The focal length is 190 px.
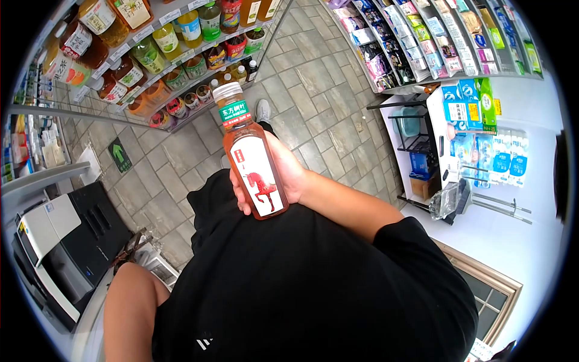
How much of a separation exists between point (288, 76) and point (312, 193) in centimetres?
130.8

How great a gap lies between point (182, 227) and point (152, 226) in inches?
10.89

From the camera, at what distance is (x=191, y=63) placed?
1.884ft

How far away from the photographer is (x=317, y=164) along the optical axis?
5.026ft

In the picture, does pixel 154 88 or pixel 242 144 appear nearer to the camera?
pixel 242 144

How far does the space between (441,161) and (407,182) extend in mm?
680

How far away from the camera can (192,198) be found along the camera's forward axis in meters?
0.47

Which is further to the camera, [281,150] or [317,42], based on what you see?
[317,42]

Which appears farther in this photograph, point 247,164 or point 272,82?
point 272,82

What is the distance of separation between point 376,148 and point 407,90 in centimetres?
69.3

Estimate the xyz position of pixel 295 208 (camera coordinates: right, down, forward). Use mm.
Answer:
(16, 54, 322)

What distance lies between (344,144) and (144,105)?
60.17 inches

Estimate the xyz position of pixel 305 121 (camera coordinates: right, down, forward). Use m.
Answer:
(0.145, -0.441, 1.435)

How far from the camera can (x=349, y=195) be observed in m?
0.32

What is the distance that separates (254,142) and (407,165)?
6.680 feet

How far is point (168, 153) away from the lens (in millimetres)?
1144

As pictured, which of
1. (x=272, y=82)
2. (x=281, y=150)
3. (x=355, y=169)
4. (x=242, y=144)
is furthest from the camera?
(x=355, y=169)

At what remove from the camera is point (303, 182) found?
0.30 metres

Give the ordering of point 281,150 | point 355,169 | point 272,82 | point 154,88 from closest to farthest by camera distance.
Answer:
1. point 281,150
2. point 154,88
3. point 272,82
4. point 355,169

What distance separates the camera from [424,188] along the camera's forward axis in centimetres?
152.2

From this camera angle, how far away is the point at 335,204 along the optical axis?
12.51 inches

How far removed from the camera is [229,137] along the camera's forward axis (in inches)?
9.49

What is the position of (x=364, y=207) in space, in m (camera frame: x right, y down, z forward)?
(0.139, 0.054, 0.310)
